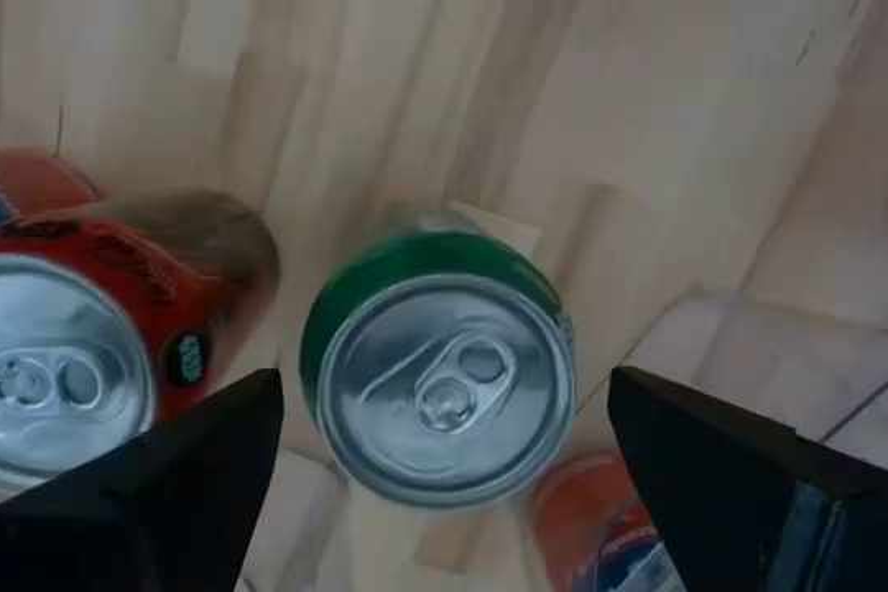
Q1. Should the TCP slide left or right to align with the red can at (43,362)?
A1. left

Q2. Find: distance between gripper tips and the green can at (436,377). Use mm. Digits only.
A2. 3

